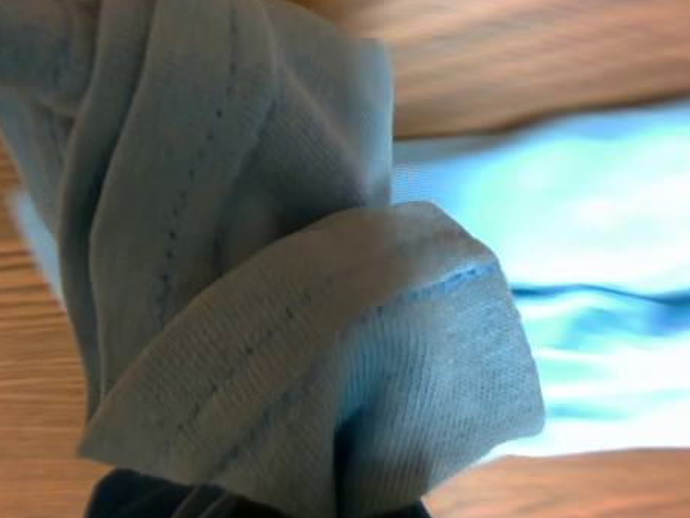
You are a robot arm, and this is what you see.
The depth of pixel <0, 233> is 167 mm.
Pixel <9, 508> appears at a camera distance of 251 mm.
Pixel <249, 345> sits 86 mm from the camera.
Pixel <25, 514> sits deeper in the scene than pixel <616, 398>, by 61 mm.
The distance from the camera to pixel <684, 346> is 180 mm.
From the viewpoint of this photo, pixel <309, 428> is 81 mm away.
